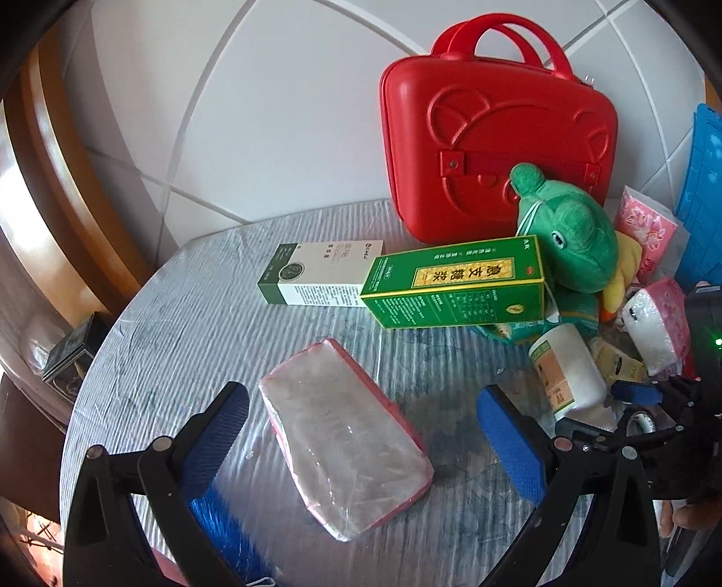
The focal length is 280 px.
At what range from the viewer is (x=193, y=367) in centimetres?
28.1

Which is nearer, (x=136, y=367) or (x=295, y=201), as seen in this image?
(x=136, y=367)

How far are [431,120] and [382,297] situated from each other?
0.558ft

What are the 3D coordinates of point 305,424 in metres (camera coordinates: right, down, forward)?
(-0.024, 0.051, 0.110)

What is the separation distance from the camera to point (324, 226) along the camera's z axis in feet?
1.375

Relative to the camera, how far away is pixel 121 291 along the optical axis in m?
0.460

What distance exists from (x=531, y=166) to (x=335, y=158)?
12.01 inches

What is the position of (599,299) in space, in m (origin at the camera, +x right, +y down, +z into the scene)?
(0.244, -0.006, 0.205)

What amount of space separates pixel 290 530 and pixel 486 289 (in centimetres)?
23.8

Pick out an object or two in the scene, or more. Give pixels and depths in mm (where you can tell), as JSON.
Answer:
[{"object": "striped tablecloth", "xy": [190, 343], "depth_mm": 305}, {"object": "clear-wrapped pink tissue pack", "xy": [343, 434]}, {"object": "blue crate", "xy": [704, 194]}, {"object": "green box", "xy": [456, 285], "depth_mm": 196}, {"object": "red case", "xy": [497, 136], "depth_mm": 207}, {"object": "white box", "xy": [321, 271], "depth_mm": 295}]

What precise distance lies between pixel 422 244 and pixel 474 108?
0.191 metres

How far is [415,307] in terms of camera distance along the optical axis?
0.230 metres

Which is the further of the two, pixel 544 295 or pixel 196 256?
pixel 196 256

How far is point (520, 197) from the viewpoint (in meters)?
0.231

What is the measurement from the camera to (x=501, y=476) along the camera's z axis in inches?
6.43

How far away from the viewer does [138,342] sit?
326 millimetres

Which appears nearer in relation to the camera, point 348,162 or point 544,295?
point 544,295

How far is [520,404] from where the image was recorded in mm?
198
